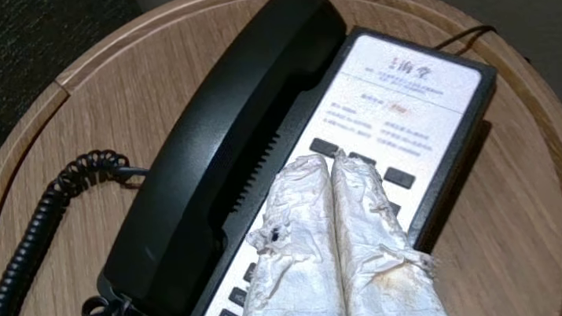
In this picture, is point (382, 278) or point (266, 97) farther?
point (266, 97)

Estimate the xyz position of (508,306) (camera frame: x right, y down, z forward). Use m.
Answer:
(0.120, 0.079, 0.260)

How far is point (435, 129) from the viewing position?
26.6cm

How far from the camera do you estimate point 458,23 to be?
1.181ft

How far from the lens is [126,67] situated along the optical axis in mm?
371

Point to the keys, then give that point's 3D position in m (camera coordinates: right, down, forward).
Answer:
[398, 177], at (0.060, 0.010, 0.258)

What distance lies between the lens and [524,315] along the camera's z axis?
0.256 meters

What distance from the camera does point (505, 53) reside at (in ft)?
1.109

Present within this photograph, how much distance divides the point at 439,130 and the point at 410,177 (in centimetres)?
3.1

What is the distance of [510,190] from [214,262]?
0.576ft

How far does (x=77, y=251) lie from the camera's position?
12.72 inches

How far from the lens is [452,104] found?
271mm

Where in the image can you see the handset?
(228, 152)

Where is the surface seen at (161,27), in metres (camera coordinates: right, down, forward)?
(-0.088, -0.095, 0.382)

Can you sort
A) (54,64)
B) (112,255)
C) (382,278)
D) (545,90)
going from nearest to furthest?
(382,278) < (112,255) < (545,90) < (54,64)

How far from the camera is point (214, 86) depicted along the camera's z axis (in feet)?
0.879

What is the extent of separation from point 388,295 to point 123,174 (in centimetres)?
27.5

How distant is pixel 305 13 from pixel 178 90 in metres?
0.111

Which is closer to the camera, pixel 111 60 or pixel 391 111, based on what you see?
pixel 391 111
